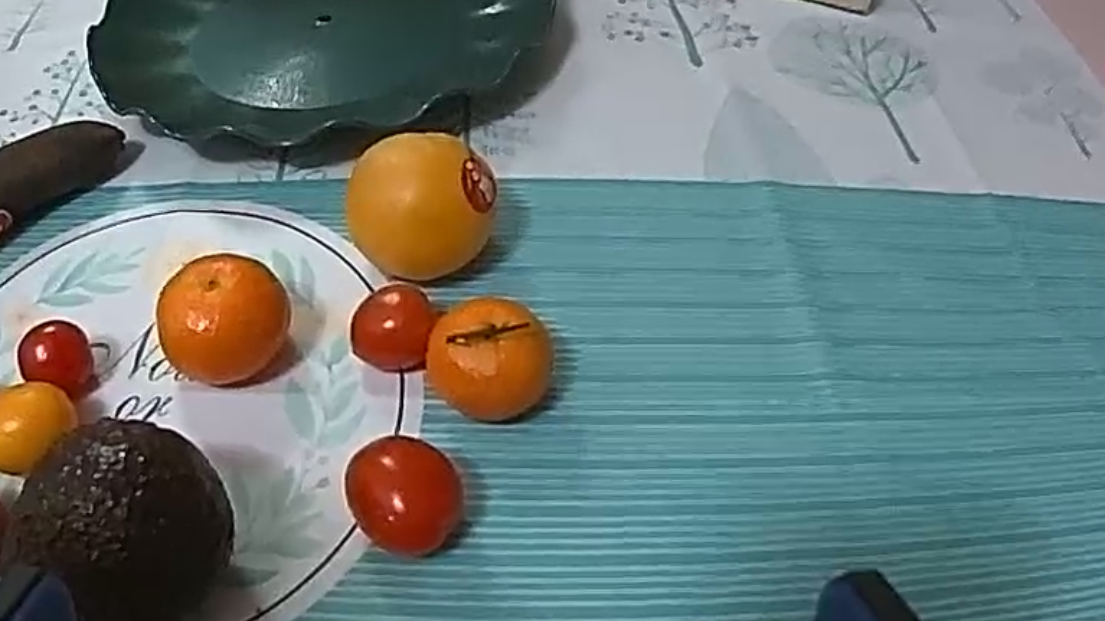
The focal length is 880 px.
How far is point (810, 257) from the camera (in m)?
0.33
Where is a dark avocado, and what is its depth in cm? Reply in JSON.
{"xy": [124, 532], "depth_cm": 21.3}
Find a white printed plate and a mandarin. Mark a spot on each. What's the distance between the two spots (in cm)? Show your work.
White printed plate: at (297, 554), depth: about 25.8 cm
Mandarin: at (487, 359), depth: about 26.5 cm
Gap in the image plane: about 8.2 cm
Depth gap = 26.5 - 25.8 = 0.7 cm
Distance = sqrt(gap in the image plane^2 + depth gap^2) = sqrt(8.2^2 + 0.7^2) = 8.2 cm
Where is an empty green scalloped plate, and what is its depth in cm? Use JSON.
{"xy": [326, 20], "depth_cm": 44.4}
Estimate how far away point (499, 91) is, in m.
0.40
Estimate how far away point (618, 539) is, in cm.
25.6
